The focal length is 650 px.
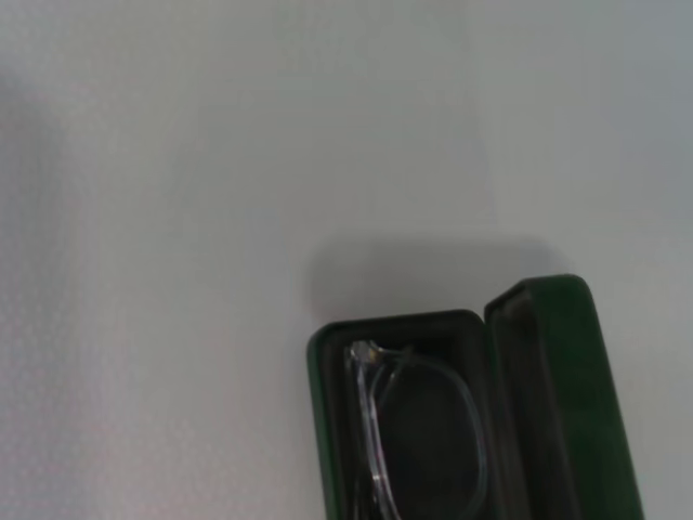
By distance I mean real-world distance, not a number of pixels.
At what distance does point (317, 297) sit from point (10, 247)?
0.103 m

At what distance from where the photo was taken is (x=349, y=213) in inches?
9.88

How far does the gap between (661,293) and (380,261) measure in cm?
12.8

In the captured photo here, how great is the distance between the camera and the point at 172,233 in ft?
0.758

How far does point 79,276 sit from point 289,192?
7.9 centimetres

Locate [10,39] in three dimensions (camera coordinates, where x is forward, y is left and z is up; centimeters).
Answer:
(23.0, 12.0, 7.7)

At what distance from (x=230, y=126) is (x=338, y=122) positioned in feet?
0.140

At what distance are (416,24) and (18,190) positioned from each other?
17.0 cm

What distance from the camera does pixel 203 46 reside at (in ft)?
0.824

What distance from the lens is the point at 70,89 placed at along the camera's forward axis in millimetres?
233

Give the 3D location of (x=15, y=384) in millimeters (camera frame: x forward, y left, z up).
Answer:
(204, 104, -38)

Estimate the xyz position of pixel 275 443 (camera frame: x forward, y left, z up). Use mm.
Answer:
(223, 27, -62)

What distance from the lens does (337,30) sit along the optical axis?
27.0 centimetres

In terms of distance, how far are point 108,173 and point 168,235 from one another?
0.029 meters

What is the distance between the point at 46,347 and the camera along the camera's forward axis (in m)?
0.211

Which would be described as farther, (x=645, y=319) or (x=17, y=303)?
(x=645, y=319)

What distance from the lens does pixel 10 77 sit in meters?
0.227

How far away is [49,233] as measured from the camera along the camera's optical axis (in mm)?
219

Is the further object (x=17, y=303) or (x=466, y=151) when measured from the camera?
(x=466, y=151)

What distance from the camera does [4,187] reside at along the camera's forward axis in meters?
0.218
